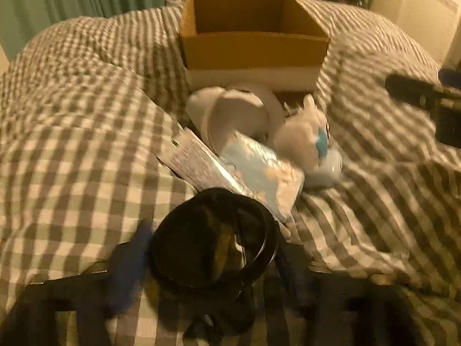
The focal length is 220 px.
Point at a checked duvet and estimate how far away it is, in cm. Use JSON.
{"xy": [63, 165], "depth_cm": 13.6}
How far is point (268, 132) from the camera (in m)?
0.249
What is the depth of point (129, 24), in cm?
46.1
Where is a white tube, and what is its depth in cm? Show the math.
Position in the image: (194, 162)
Edge pixels: (192, 186), (219, 160)
Span in pixels = √((219 - 192)² + (186 - 160)²) = 37 px
True span ≈ 2.9 cm
Depth = focal length × true span / span in pixels = 220 × 2.9 / 37 = 17.2 cm
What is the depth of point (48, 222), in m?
0.111
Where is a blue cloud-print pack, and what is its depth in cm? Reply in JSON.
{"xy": [264, 173], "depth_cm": 17.7}
